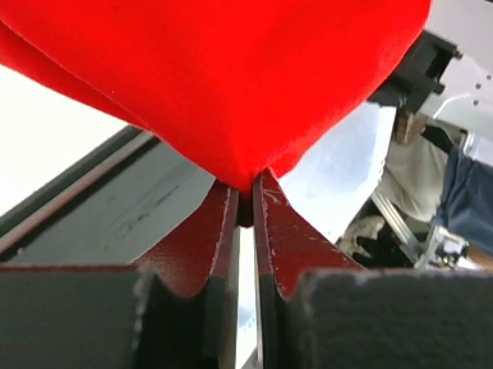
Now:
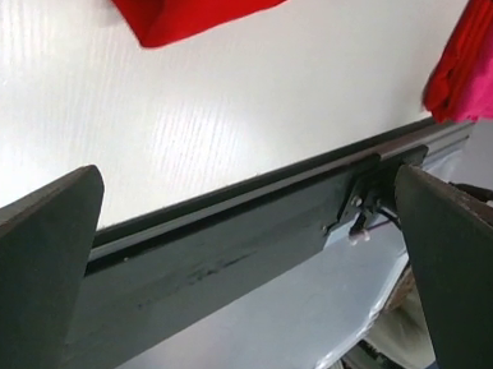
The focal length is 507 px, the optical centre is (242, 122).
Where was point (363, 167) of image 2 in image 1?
hidden
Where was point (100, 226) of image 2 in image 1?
out of view
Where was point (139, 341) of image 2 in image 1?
hidden
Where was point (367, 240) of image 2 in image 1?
hidden
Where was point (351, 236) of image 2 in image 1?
hidden
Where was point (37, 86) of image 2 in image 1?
out of view
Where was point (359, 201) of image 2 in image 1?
hidden
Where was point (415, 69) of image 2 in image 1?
out of view
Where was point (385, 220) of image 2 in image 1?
hidden
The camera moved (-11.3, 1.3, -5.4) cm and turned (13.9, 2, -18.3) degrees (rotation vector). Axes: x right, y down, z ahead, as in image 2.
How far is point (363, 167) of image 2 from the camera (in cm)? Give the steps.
Same point in image 1: hidden, so can't triangulate
Depth by eye ≈ 60.5 cm
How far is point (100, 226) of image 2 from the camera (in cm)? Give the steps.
Same point in image 1: out of view, so can't triangulate
Depth by eye ≈ 34.0 cm
